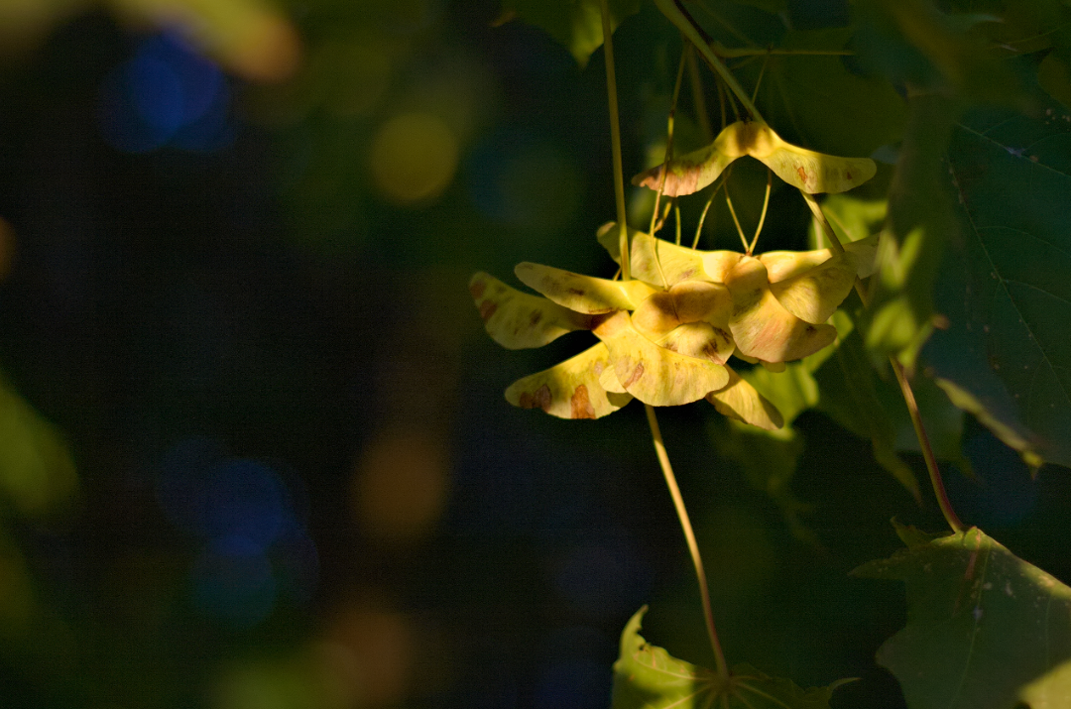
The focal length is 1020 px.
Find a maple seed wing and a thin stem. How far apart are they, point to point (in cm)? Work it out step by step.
Maple seed wing: at (583, 290), depth ≈ 30.8 cm
Thin stem: at (904, 387), depth ≈ 30.5 cm
Gap across the image ≈ 10.0 cm
Depth gap = 30.8 − 30.5 = 0.3 cm
Total distance = √(gap across the image² + depth gap²) = √(10.0² + 0.3²) = 10.0 cm
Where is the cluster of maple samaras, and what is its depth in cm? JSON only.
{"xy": [681, 303], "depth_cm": 30.0}
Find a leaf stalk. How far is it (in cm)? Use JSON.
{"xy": [688, 538], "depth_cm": 35.6}
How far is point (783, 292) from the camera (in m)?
0.29
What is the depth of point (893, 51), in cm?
22.8
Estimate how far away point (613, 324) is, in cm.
31.0
